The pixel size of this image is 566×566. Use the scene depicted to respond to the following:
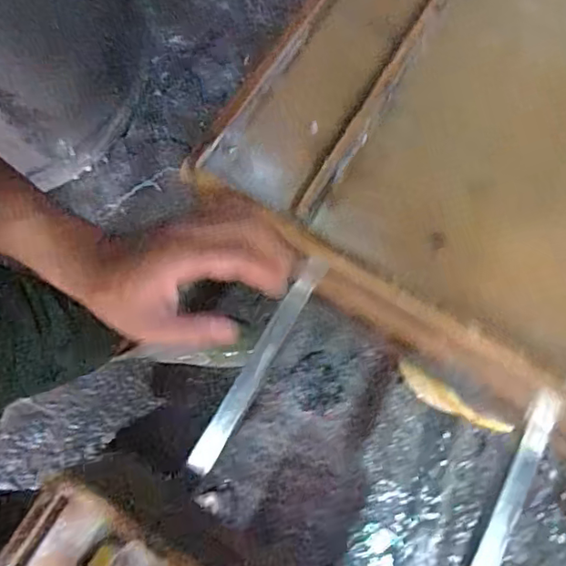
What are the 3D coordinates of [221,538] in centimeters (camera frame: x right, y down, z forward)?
(-11.2, 49.0, 125.4)

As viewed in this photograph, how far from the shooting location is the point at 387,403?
1294 mm

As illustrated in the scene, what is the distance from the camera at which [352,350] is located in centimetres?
130.7

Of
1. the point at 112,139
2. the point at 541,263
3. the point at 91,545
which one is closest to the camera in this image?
the point at 541,263

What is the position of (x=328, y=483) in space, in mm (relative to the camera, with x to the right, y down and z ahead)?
(106, 403, 1269)

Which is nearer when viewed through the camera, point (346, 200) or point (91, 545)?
point (346, 200)

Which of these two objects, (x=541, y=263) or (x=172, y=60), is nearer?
(x=541, y=263)

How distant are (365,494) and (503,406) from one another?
350 mm

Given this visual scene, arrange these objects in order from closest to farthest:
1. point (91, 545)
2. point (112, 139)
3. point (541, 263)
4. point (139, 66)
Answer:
1. point (541, 263)
2. point (91, 545)
3. point (139, 66)
4. point (112, 139)

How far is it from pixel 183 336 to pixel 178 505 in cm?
94.2

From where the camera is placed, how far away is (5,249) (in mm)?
407

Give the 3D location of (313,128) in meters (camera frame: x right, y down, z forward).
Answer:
(0.029, -0.147, 0.505)

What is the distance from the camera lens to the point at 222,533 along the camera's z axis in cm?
125.5

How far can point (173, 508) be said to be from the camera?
1.261 meters

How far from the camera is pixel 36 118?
1147 millimetres

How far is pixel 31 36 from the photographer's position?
0.989 meters

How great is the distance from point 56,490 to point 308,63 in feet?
1.593

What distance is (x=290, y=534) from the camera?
4.108 ft

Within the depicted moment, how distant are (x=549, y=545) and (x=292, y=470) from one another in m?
0.570

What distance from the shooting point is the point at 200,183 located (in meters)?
0.484

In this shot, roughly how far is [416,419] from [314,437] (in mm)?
228

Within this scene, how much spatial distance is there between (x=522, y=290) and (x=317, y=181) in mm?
209

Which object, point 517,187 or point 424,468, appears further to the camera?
point 424,468
